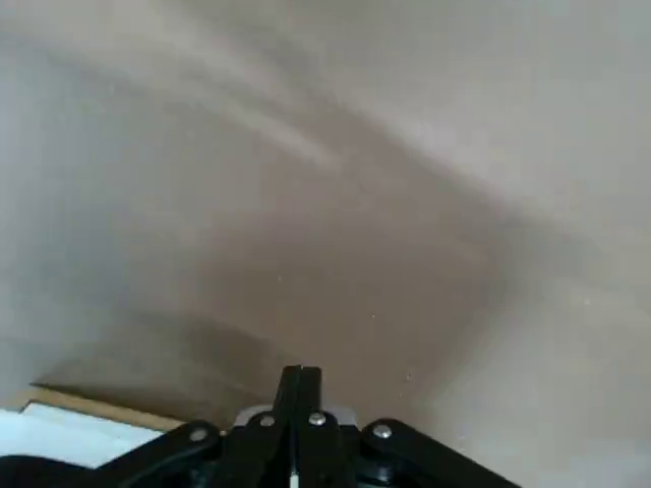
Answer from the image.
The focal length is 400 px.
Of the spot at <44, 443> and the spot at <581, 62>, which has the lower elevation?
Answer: The spot at <581, 62>.
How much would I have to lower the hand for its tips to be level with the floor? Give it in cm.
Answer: ~9.7 centimeters.
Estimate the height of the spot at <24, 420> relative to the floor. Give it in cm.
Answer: ~2.0 centimeters.
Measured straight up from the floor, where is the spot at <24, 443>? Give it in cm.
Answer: ~2.5 centimeters.
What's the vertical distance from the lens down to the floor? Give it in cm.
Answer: ~21.1 centimeters.
